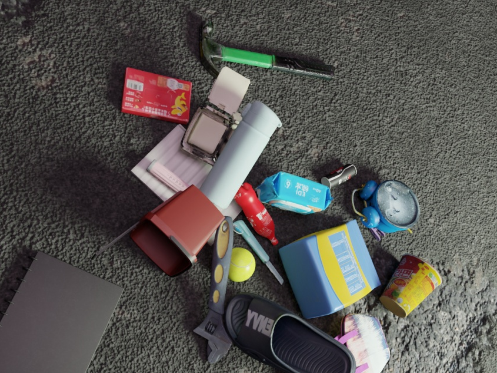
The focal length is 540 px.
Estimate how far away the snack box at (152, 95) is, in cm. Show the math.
Edge pixels: (123, 89), (190, 102)
Physical size across the view ≈ 13.5 cm
Apparent size = √((190 − 123)² + (102 − 89)²) = 68 px
Depth = focal length × physical size / apparent size = 540 × 13.5 / 68 = 107.2 cm
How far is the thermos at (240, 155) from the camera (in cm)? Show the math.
Edge pixels: (269, 108), (209, 200)
Physical size across the view ≈ 20.8 cm
Apparent size = √((269 − 209)² + (200 − 108)²) = 110 px
Depth = focal length × physical size / apparent size = 540 × 20.8 / 110 = 102.1 cm
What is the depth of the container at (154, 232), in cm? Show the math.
Edge pixels: (105, 249), (191, 185)
Physical size across the view ≈ 18.8 cm
Apparent size = √((191 − 105)² + (249 − 185)²) = 107 px
Depth = focal length × physical size / apparent size = 540 × 18.8 / 107 = 94.9 cm
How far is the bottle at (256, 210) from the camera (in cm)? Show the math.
Edge pixels: (240, 187), (277, 244)
Physical size across the view ≈ 13.6 cm
Apparent size = √((277 − 240)² + (244 − 187)²) = 68 px
Depth = focal length × physical size / apparent size = 540 × 13.6 / 68 = 108.0 cm
